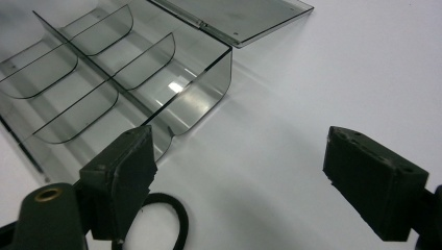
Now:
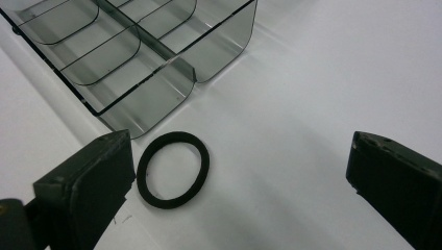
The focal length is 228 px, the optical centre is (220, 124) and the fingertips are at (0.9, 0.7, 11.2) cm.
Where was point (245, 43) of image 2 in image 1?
[225, 89]
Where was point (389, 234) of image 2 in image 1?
out of view
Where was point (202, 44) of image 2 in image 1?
[180, 98]
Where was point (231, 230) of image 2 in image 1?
out of view
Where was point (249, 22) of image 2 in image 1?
[227, 71]
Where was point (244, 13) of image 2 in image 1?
[219, 65]
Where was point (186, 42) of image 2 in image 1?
[164, 87]
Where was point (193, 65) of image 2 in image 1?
[169, 122]
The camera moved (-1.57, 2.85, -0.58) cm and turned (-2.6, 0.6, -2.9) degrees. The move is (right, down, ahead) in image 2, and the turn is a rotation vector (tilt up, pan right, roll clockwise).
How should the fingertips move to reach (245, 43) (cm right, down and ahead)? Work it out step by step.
In image 1: (225, 89)
Lens distortion: small
Without the rotation = (225, 89) rotated by (2.6, -0.6, 2.9) degrees = (225, 79)
Disparity in y = 79 − 43 = 36 px
Pixels from centre = 79 − 124 = -45 px
Depth = (focal length × move down − pixels from centre × move ahead) / disparity = (228 × 2.85 − (-45) × (-0.58)) / 36 = (649.8 − 26.1) / 36 = 623.7 / 36 = 17.3 cm
Right of the camera = (x − centre x) × depth / focal length = (245 − 220) × 17.3 / 228 = 1.9 cm
Down from the camera = (y − centre y) × depth / focal length = (43 − 124) × 17.3 / 228 = -6.1 cm
Offset = (right, down, depth) − fingertips = (1.9, -6.1, 17.3) − (0.9, 0.7, 11.2) = (1.0, -6.8, 6.1) cm
Between the fingers? no
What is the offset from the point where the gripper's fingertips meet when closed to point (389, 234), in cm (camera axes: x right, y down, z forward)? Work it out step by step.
In image 1: out of view, so can't triangulate
Depth ≈ 12.4 cm
Right of the camera ≈ 9.3 cm
Down from the camera ≈ 6.1 cm
Offset = (right, down, depth) − fingertips = (9.3, 6.1, 12.4) − (0.9, 0.7, 11.2) = (8.4, 5.4, 1.2) cm
Between the fingers? no
